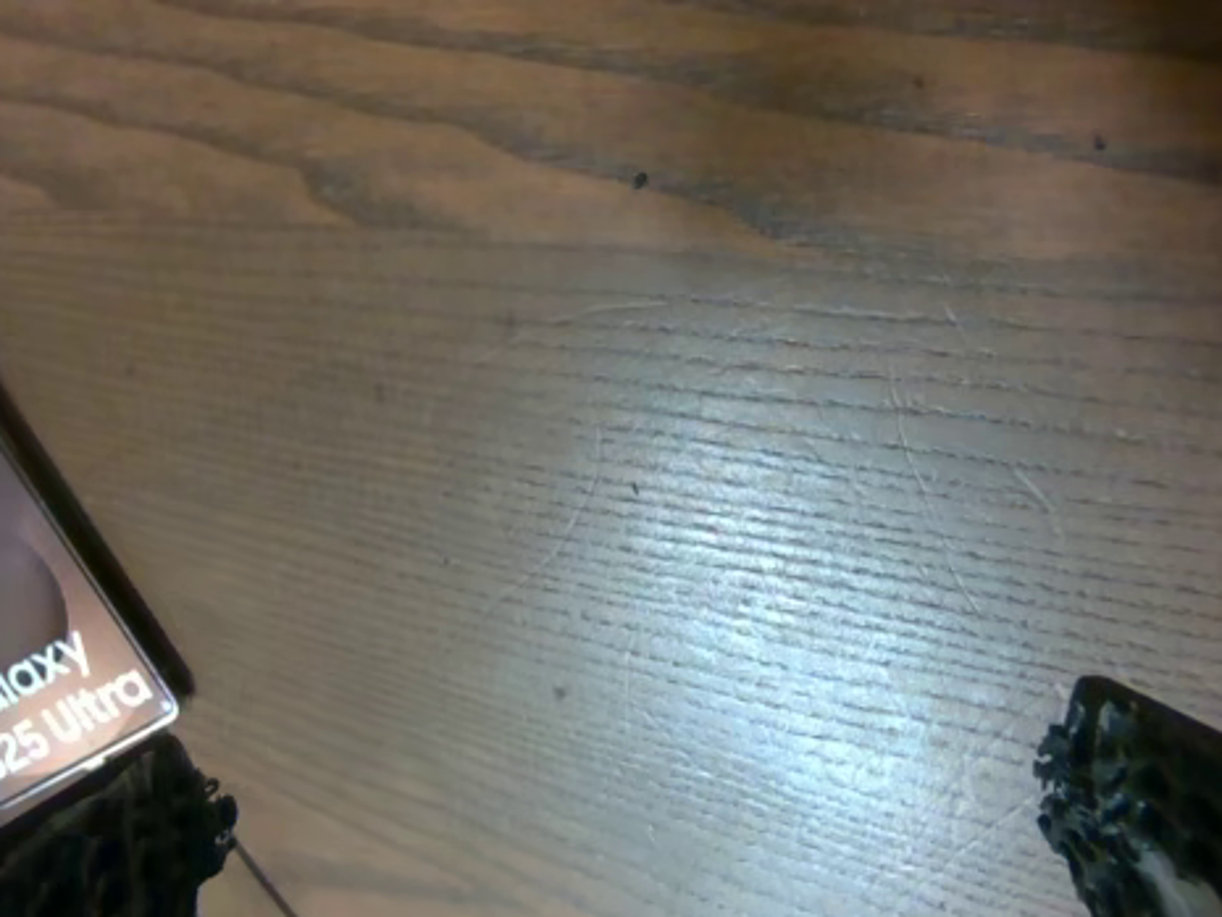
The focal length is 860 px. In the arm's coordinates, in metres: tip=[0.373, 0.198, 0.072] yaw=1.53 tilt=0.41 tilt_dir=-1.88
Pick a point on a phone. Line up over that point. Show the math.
Phone: at (3, 616)
Where the gripper would land: (762, 527)
Error right in the image ~ -0.225 m
Error up in the image ~ -0.062 m
Image right, in the arm's axes = (cos(yaw), sin(yaw)) = (cos(1.53), sin(1.53)) = (0.041, 0.999)
Image up, in the arm's axes = (-sin(yaw), cos(yaw)) = (-0.999, 0.041)
Move = error right * image right + error up * image up = -0.225 * (0.041, 0.999) + (-0.062) * (-0.999, 0.041) = (0.053, -0.227) m
Target = tip + move = (0.373, 0.198) + (0.053, -0.227) = (0.426, -0.029) m
Distance to move = sqrt(0.053**2 + (-0.227)**2) = 0.233 m
Lined up before moving (within 0.02 m)? 0.233 >= 0.02, so no
